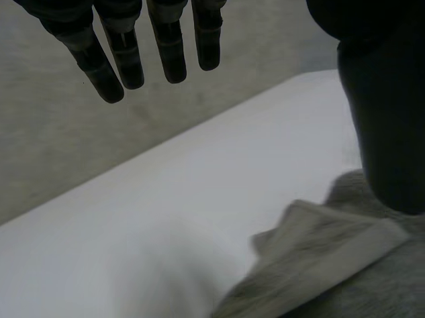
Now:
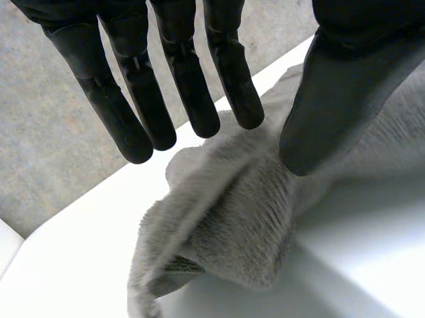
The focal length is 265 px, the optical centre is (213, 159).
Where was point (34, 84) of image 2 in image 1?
out of view
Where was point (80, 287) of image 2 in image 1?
out of view
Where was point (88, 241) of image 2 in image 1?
out of view
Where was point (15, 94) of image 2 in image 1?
out of view
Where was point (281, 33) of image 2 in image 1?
[228, 89]
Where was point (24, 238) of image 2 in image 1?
out of view
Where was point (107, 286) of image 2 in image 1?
out of view
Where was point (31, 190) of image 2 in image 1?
out of view
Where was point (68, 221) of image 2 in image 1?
out of view
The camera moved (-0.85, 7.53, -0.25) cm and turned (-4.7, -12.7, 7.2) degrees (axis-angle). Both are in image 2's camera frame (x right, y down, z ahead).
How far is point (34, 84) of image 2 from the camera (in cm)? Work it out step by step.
Match in image 1: out of view, so can't triangulate
Estimated depth ≈ 58.1 cm
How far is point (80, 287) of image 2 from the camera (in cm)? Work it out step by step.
Match in image 1: out of view, so can't triangulate
Estimated depth ≈ 32.3 cm
